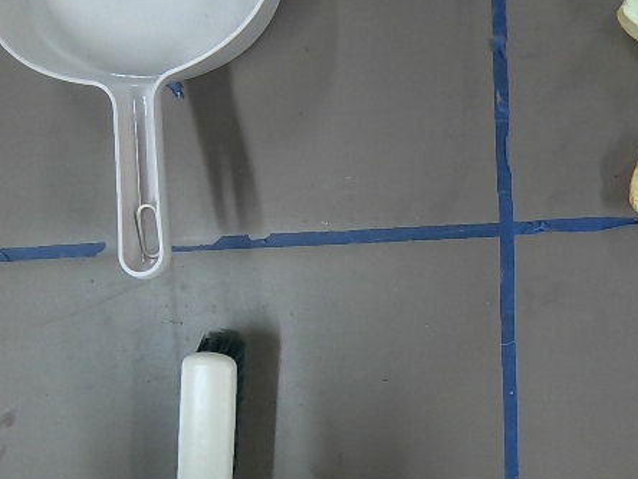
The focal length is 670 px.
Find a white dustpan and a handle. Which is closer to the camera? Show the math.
White dustpan: pixel (127, 20), depth ≈ 48.6 cm
Handle: pixel (142, 225), depth ≈ 42.9 cm
Compare the depths: 42.9 < 48.6
Answer: handle
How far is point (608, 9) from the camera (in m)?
0.460
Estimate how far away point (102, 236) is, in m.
0.509
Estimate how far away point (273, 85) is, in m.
0.485
